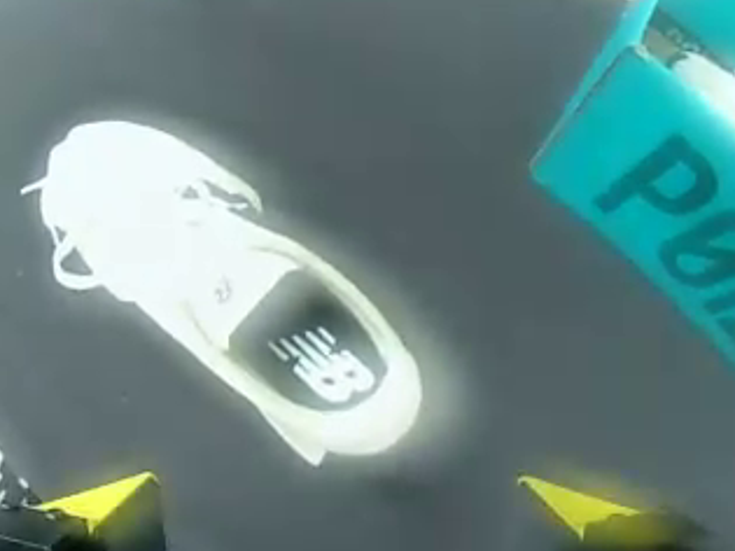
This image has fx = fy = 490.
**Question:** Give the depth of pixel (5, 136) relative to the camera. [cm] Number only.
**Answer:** 33.3

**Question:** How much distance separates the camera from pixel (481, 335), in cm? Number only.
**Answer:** 32.2

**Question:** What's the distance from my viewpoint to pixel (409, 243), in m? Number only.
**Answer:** 0.334

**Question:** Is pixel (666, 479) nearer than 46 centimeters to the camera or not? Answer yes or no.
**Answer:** Yes

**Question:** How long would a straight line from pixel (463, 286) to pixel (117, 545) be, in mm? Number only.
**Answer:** 280

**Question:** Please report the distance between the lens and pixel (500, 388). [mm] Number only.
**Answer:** 314

